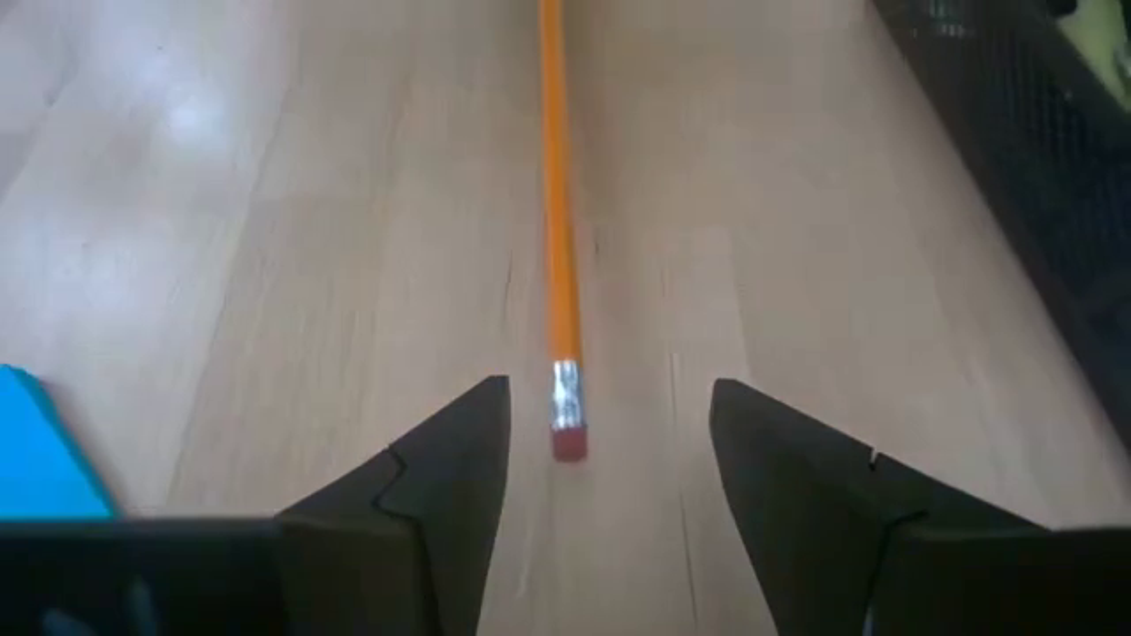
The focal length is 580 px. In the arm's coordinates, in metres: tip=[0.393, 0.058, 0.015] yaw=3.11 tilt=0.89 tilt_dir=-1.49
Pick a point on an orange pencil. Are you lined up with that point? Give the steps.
Orange pencil: at (568, 424)
Where the gripper would land if lowered vertically: (624, 445)
Error right in the image ≈ -0.012 m
Error up in the image ≈ 0.004 m
Image right, in the arm's axes = (cos(yaw), sin(yaw)) = (cos(3.11), sin(3.11)) = (-1.000, 0.032)
Image up, in the arm's axes = (-sin(yaw), cos(yaw)) = (-0.032, -1.000)
Move = error right × image right + error up × image up = -0.012 × (-1.000, 0.032) + 0.004 × (-0.032, -1.000) = (0.012, -0.004) m
Goal = tip + move = (0.393, 0.058) + (0.012, -0.004) = (0.405, 0.054) m
Distance to move = √(0.012² + (-0.004)²) = 0.013 m
Lined up (within 0.02 m)? 0.013 < 0.02, so yes
